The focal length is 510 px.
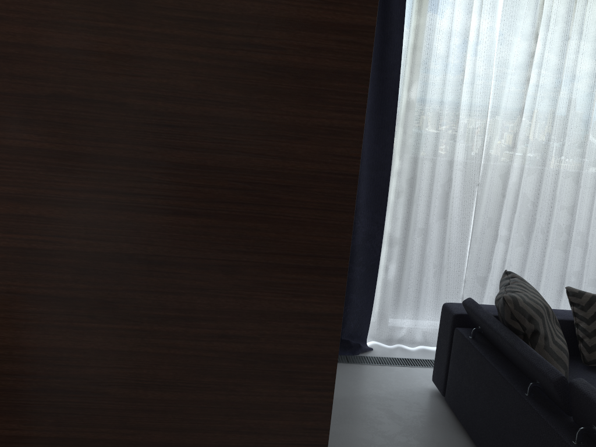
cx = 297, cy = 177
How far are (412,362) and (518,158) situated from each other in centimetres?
147

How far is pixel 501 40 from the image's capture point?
126 inches

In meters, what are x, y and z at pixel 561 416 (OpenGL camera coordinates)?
(0.97, -0.88, -1.90)

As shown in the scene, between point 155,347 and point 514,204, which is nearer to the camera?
point 155,347

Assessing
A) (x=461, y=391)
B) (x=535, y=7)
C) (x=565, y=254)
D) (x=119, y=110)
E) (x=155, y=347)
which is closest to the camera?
(x=119, y=110)

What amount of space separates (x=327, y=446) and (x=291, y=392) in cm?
21

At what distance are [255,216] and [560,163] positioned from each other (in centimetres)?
261

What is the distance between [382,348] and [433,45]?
195cm

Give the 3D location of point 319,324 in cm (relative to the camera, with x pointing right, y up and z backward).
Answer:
(6, -44, -153)

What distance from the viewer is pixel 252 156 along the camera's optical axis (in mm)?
1447

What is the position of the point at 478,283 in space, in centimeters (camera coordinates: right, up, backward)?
(119, -70, -339)

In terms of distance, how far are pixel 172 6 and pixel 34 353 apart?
41.2 inches

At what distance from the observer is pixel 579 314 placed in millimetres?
2708

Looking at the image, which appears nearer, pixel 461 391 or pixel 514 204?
pixel 461 391

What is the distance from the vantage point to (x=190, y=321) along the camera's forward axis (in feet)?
4.89

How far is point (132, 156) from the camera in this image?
1416mm

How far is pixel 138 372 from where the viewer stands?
1494mm

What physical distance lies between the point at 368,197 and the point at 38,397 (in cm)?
214

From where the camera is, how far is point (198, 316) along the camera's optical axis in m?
1.49

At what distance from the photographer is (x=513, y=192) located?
3.34 m

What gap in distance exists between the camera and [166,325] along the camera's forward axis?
4.87 feet

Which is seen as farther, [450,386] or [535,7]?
[535,7]

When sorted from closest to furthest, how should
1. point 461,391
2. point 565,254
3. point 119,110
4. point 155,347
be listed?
point 119,110, point 155,347, point 461,391, point 565,254
